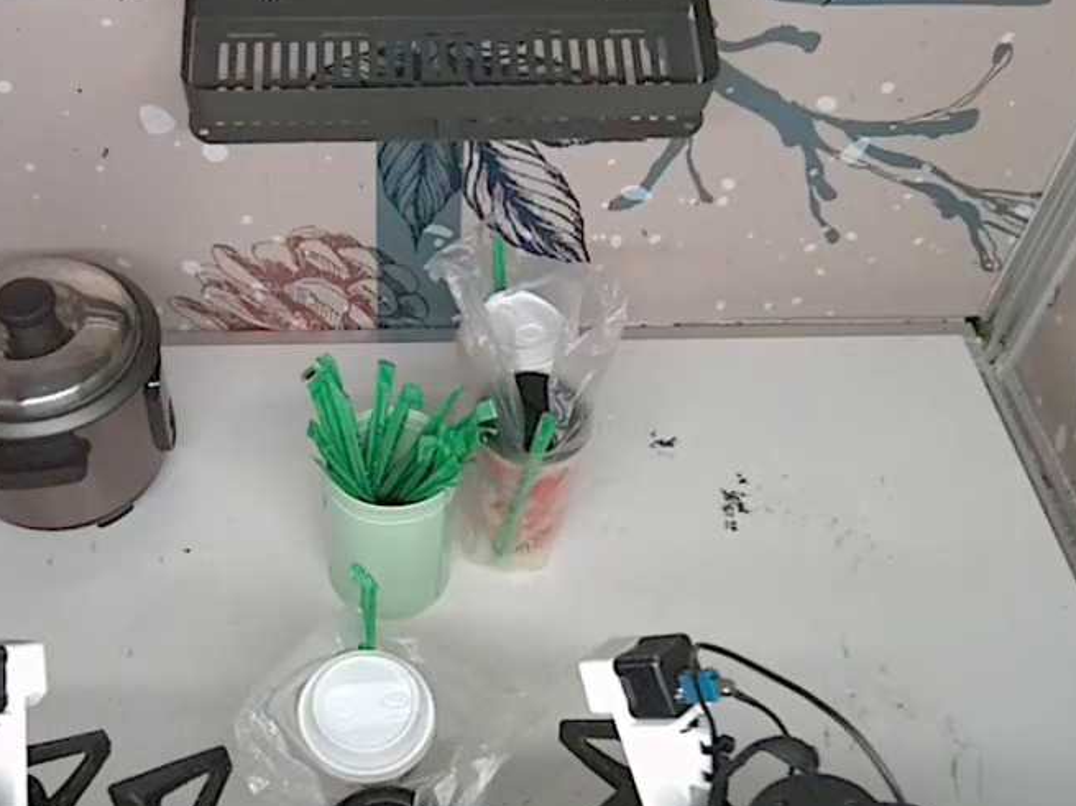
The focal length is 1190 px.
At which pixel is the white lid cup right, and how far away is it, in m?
(531, 324), 0.996 m
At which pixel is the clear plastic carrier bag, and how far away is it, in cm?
(538, 329), 99.2 cm
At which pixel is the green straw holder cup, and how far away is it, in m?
(404, 549), 0.924 m
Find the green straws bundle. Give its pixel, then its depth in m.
(396, 448), 0.980 m
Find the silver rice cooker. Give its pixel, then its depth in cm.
(48, 391), 94.4 cm
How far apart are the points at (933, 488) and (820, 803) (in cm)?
73.8
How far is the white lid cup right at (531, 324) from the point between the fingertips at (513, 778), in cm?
45.5
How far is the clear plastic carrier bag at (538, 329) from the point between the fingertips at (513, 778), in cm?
44.9
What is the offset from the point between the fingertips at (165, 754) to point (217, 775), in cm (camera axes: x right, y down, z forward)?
3.4, 0.0, -4.0
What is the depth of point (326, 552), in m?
1.05
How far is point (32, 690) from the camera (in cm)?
56.9
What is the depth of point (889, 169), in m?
1.14
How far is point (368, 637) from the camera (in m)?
0.80
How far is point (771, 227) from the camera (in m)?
1.19
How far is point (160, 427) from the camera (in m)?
1.06
